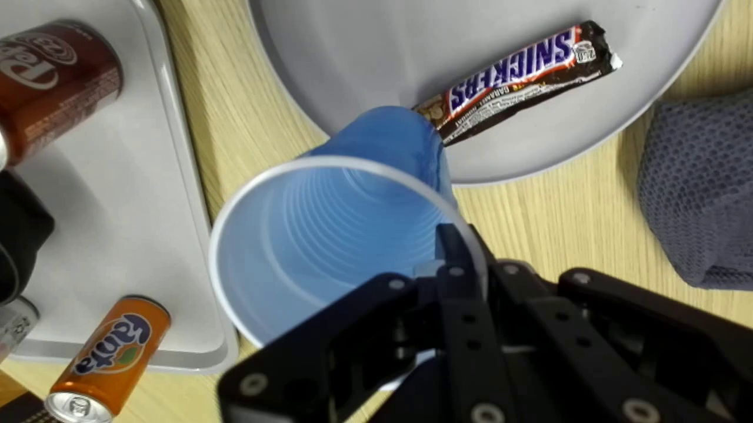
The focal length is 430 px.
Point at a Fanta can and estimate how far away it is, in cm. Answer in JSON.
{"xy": [115, 353], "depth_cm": 37.1}
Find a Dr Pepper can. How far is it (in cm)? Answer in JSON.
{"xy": [53, 87], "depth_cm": 23.2}
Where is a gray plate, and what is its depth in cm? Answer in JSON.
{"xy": [353, 59], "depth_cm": 27.6}
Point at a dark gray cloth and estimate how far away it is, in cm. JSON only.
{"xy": [699, 194], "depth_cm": 25.8}
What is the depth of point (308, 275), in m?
0.190
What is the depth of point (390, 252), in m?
0.216
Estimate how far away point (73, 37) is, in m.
0.259
